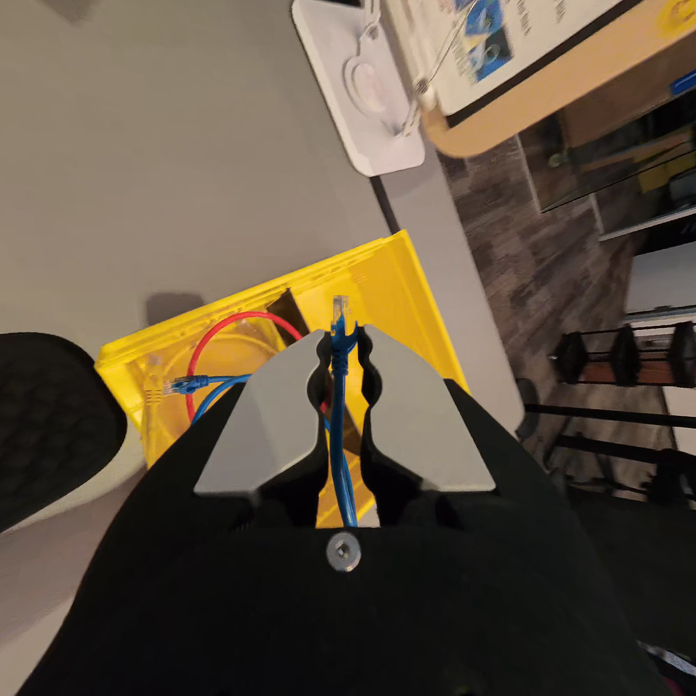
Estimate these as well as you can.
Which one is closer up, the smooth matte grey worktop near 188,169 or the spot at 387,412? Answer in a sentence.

Between the smooth matte grey worktop near 188,169 and the spot at 387,412, the one more in the foreground is the spot at 387,412.

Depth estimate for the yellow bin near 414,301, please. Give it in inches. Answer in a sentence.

The yellow bin near 414,301 lies at roughly 13.4 in from the camera.

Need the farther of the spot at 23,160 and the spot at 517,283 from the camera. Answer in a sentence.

In this photo, of the spot at 23,160 and the spot at 517,283, the more distant one is the spot at 517,283.

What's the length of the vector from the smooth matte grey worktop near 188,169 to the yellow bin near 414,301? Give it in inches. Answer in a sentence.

The distance of the smooth matte grey worktop near 188,169 from the yellow bin near 414,301 is about 10.7 in.

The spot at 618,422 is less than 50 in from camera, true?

Nope.

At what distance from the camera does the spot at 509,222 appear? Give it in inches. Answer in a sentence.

Measured from the camera, the spot at 509,222 is 81.0 in away.

